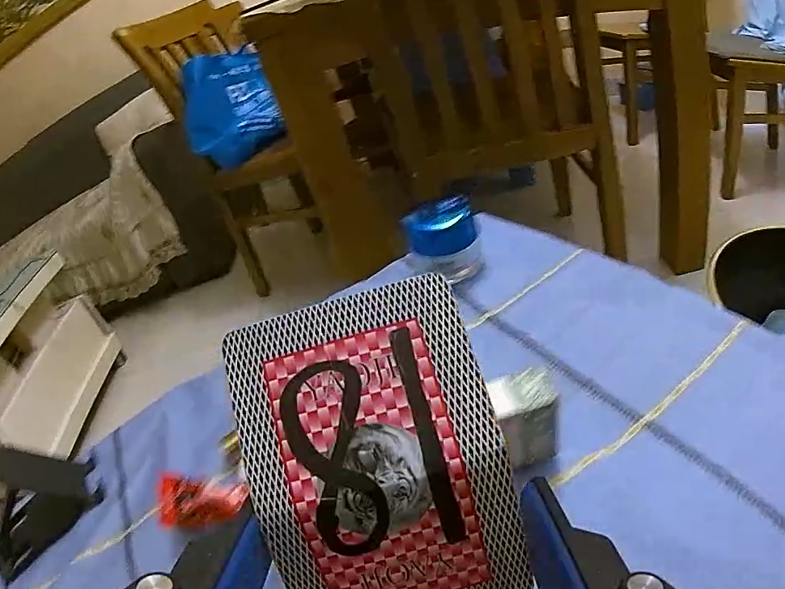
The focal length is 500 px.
- true width of the blue lid (millimeters): 59
- camera-nearest of the playing card and the black round bin: playing card
- direct distance the blue lid seen at x=440, y=226–the playing card seen at x=373, y=446 (millimeters): 324
